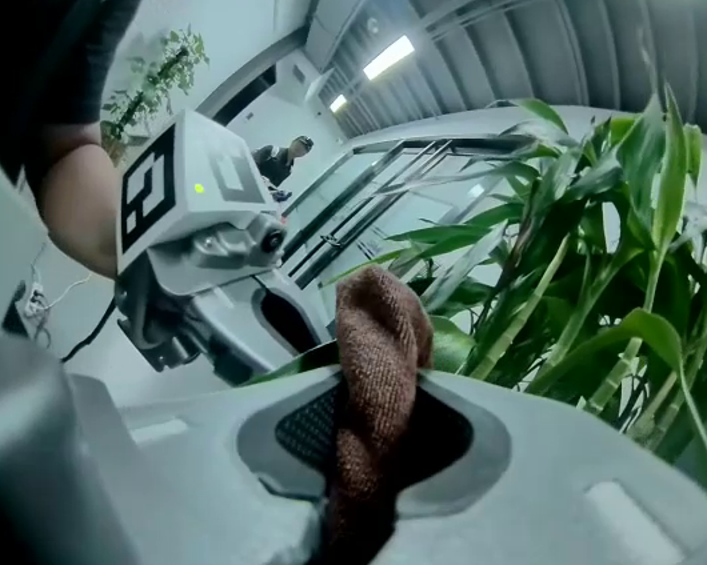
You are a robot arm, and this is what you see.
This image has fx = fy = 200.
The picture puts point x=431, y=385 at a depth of 75 mm.
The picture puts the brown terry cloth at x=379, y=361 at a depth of 78 mm.
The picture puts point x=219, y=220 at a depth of 96 mm.
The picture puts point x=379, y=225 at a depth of 1522 mm.
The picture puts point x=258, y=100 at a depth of 3005 mm.
